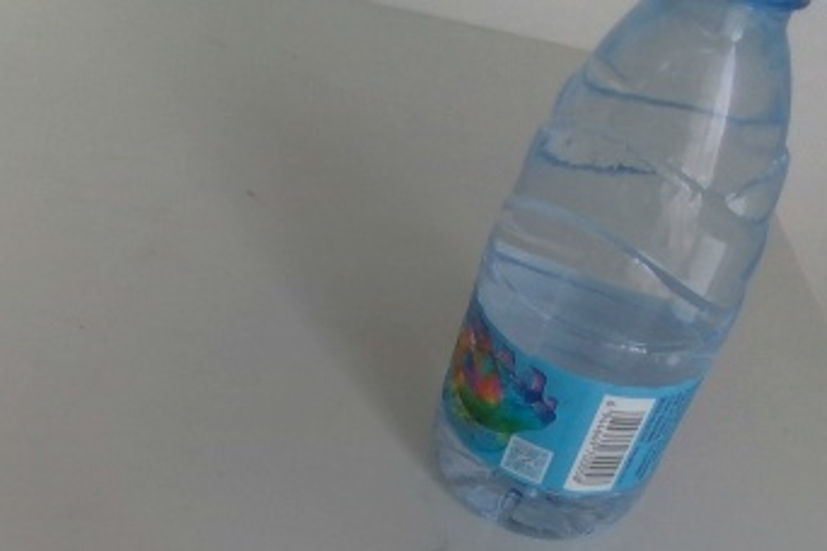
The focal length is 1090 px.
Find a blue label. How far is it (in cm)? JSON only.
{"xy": [567, 431], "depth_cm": 27.4}
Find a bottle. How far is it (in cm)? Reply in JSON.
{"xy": [629, 228], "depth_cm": 25.1}
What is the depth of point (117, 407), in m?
0.314
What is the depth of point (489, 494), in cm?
30.0
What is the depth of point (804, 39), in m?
0.577
